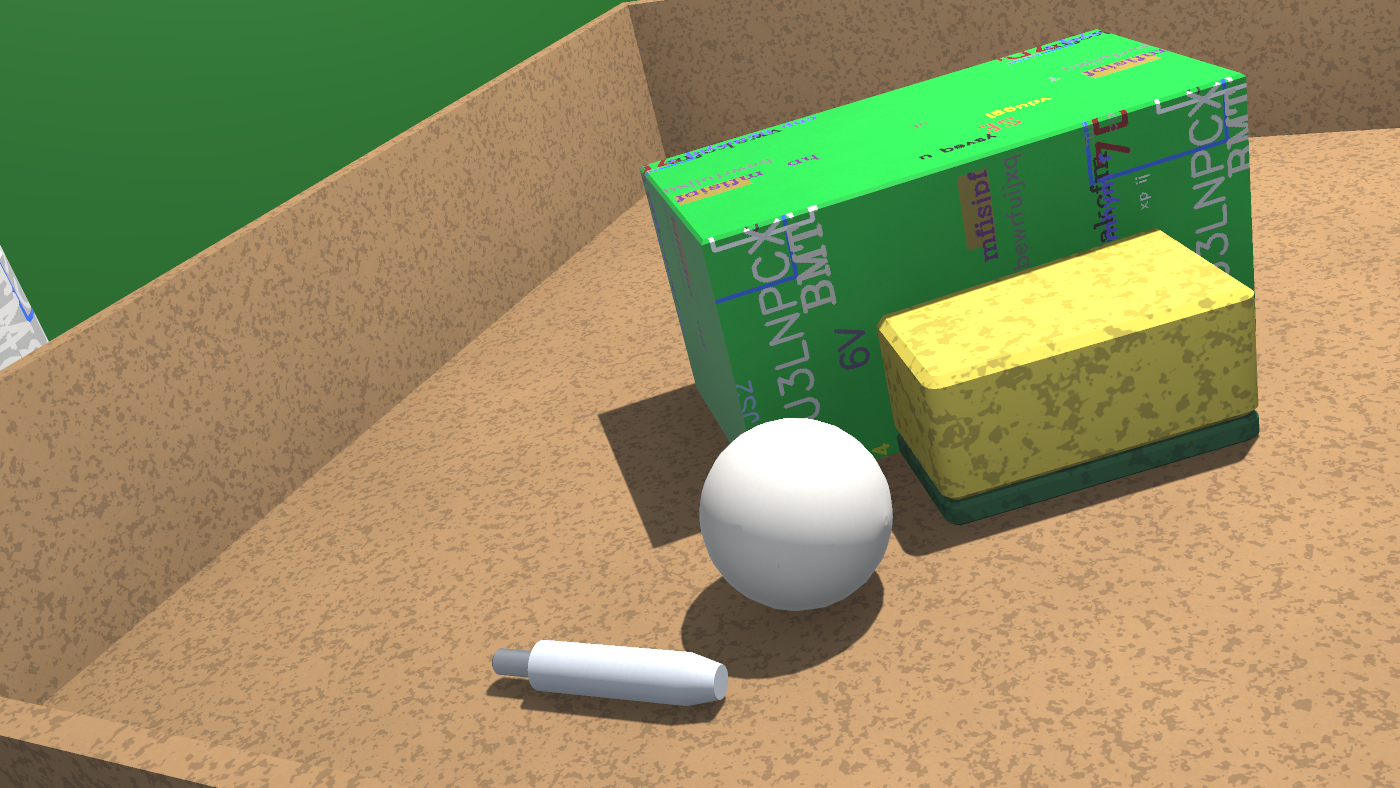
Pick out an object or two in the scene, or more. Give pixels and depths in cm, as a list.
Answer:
- plug [616,672]: 26.0 cm
- box [934,213]: 30.0 cm

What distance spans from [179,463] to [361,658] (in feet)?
0.28

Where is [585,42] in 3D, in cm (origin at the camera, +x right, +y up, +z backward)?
(-4.4, 13.4, -50.5)

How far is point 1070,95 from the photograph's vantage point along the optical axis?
32.0 centimetres

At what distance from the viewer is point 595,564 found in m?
0.31

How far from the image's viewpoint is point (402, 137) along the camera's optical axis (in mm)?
420

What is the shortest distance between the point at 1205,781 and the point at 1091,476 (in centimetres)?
8.9

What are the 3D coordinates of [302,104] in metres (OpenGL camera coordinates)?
(-0.253, 0.184, -0.843)

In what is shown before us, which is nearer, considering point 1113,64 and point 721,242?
point 721,242

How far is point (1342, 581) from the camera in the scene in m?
0.25

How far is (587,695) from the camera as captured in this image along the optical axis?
26.7 centimetres

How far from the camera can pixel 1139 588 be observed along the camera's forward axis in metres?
0.26

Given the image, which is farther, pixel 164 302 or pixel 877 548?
pixel 164 302

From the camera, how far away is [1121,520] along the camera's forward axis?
281mm

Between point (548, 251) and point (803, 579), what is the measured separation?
25.6 centimetres

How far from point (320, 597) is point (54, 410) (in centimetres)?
7.6

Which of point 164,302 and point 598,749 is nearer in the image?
point 598,749

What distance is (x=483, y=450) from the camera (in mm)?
377
